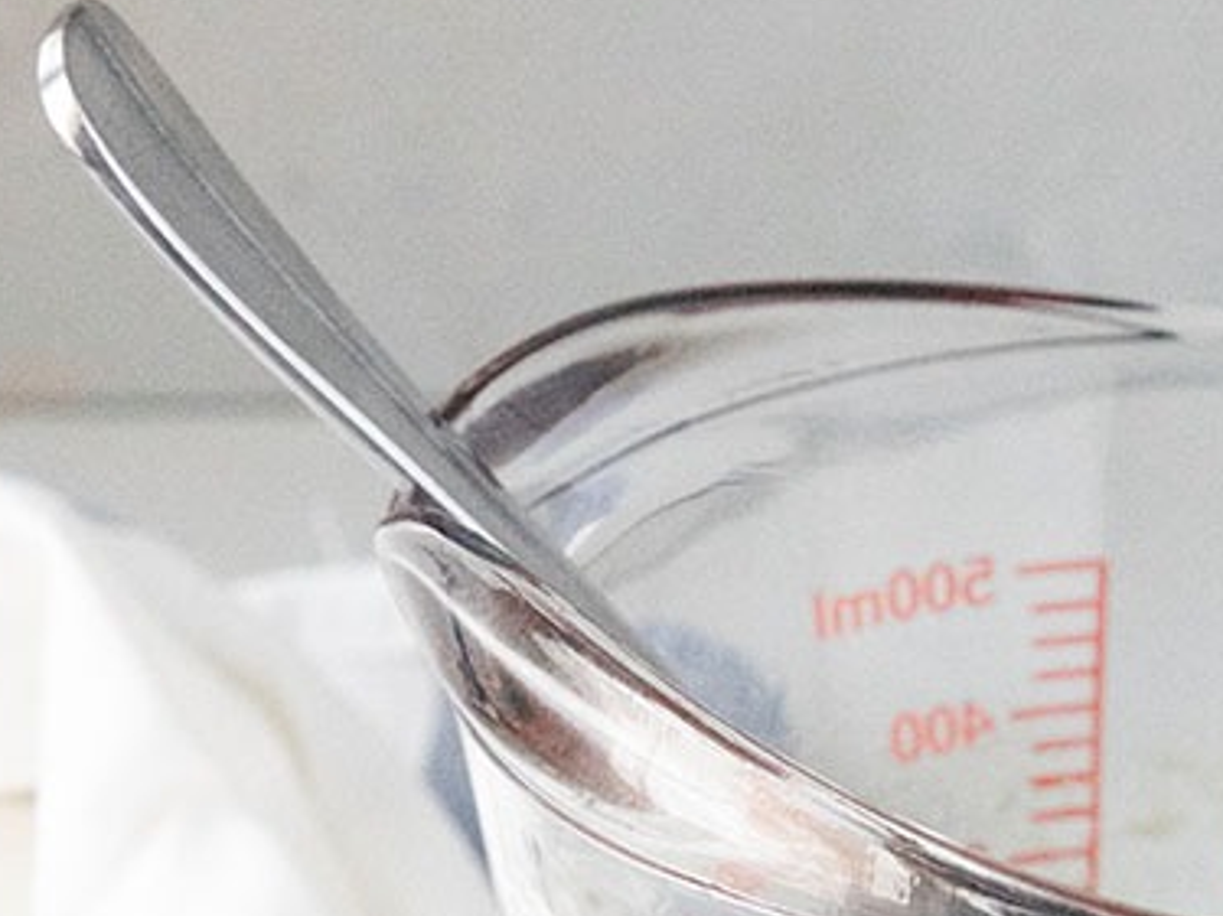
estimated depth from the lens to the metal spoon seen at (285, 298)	17.7 inches
